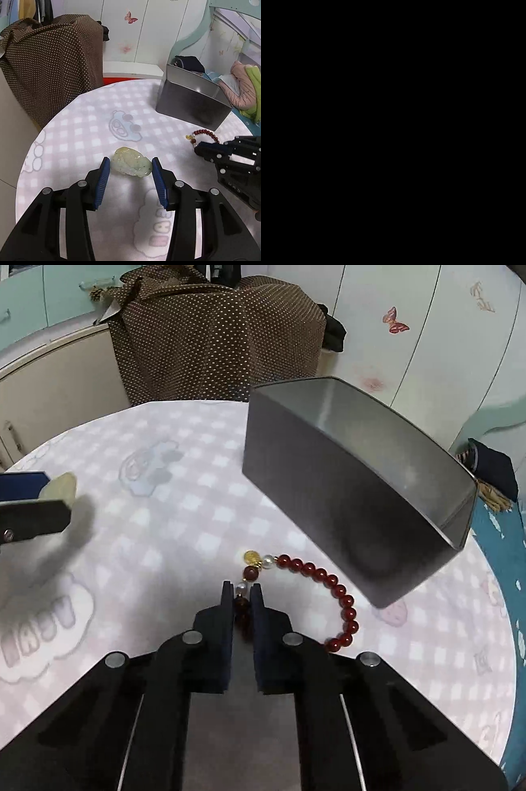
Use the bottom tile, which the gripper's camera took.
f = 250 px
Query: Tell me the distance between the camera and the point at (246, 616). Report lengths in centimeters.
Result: 12.2 cm.
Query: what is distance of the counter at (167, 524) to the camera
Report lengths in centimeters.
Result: 14.8 cm.
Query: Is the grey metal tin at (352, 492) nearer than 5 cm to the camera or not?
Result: No.
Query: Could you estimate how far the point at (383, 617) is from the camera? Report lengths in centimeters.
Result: 13.2 cm.
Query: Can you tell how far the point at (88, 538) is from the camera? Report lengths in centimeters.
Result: 13.1 cm.
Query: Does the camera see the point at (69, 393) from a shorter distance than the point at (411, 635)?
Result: No.
